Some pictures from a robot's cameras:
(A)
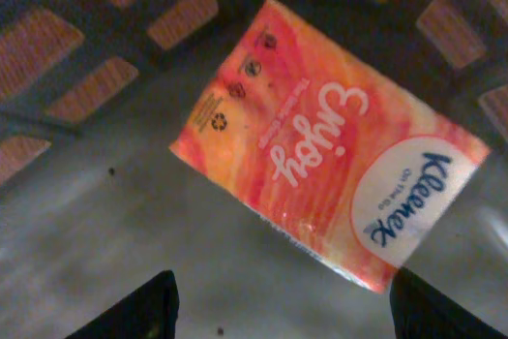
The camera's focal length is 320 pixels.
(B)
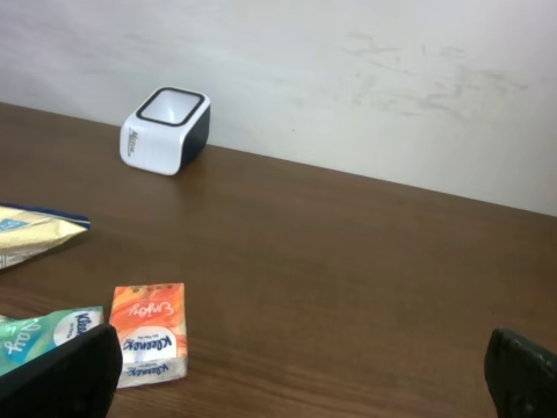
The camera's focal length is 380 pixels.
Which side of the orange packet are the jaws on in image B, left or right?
right
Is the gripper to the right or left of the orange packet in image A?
left
